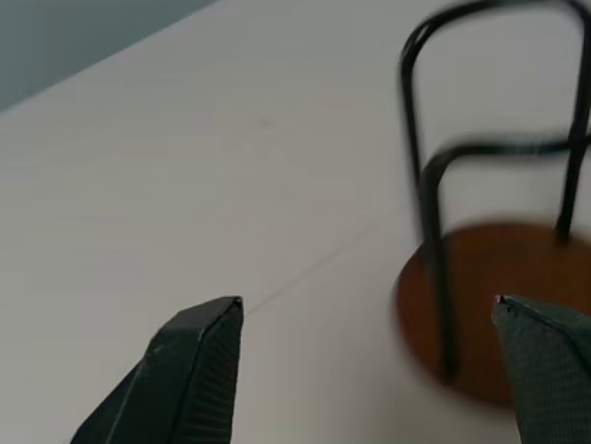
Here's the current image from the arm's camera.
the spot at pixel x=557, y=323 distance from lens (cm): 8.2
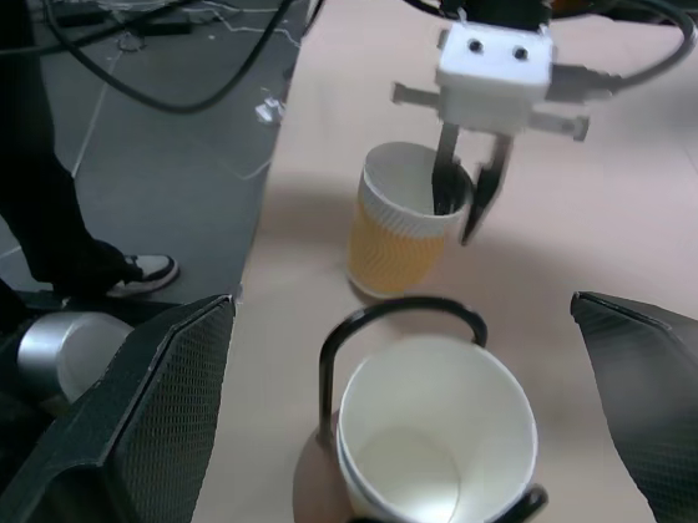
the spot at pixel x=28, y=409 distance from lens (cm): 35.7
